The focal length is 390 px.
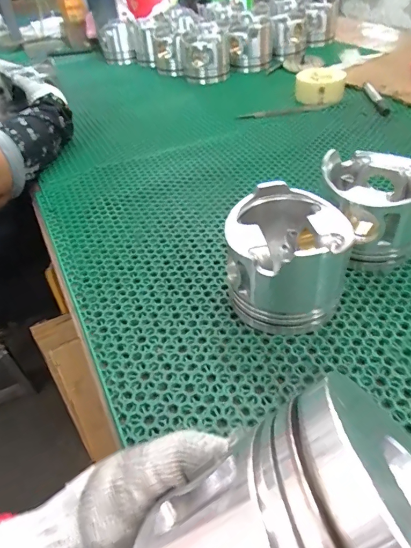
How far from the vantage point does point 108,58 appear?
107.8 centimetres

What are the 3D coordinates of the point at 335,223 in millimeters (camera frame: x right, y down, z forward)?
(117, -46, 353)

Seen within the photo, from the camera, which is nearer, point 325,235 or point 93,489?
point 93,489

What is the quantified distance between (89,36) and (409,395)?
131.7 cm

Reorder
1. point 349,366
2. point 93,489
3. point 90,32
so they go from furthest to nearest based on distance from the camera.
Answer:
point 90,32, point 349,366, point 93,489

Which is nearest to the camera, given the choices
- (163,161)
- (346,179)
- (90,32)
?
(346,179)

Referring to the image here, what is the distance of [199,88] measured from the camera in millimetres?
933

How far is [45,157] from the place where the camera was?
0.633m

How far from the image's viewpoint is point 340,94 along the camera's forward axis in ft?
2.529

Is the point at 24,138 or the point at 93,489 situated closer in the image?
the point at 93,489

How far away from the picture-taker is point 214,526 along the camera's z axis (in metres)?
0.137

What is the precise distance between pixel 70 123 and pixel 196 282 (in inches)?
16.70

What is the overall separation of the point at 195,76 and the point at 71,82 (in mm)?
307

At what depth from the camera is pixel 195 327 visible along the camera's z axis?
391 millimetres

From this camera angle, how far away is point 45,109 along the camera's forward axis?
25.68 inches

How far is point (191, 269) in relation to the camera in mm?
453

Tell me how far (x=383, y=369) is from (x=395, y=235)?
143mm

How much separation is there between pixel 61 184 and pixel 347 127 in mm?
501

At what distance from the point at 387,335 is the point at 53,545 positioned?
0.317 metres

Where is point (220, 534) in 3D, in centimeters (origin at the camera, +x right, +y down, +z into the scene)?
(0.5, 9.0, 13.5)

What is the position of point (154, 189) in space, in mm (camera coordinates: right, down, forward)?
(-78, -129, 594)

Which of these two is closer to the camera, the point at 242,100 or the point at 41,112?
the point at 41,112

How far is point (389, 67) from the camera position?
2.915 feet
